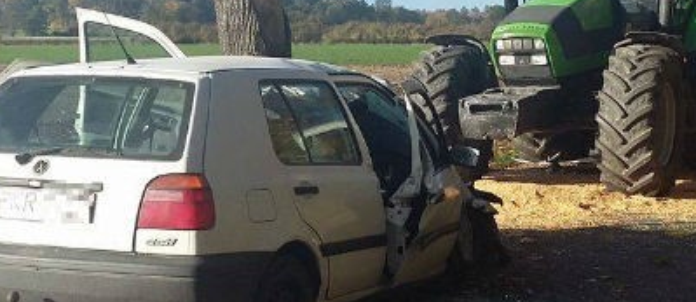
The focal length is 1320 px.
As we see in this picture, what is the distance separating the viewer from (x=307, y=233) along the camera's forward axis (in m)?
6.21

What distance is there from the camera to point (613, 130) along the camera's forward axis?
1151 centimetres

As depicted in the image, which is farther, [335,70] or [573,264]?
[573,264]

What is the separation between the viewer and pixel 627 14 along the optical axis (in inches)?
507

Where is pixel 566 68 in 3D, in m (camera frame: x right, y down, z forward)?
(2.01, -0.76, 12.14)

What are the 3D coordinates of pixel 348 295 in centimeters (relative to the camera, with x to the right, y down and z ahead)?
(0, 73, 670)

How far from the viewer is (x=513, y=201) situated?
1201cm

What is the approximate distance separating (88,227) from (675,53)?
761 centimetres

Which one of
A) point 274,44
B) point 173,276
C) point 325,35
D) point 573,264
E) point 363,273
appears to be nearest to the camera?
point 173,276

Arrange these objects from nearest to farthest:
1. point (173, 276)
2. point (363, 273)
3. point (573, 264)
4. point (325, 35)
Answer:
point (173, 276) → point (363, 273) → point (573, 264) → point (325, 35)

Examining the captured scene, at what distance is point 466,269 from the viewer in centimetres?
838

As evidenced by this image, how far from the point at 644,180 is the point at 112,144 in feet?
21.7

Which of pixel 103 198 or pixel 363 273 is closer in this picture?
pixel 103 198

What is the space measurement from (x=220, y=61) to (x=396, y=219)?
1340mm

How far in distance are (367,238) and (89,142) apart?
1561mm

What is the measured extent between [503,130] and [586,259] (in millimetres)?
2633

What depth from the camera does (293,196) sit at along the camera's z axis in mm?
6144

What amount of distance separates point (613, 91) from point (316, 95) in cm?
545

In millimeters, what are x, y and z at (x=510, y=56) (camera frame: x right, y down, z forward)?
(1504, -873, 12218)

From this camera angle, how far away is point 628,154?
1144cm

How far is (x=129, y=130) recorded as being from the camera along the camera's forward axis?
5.98m

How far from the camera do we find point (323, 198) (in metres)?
6.36
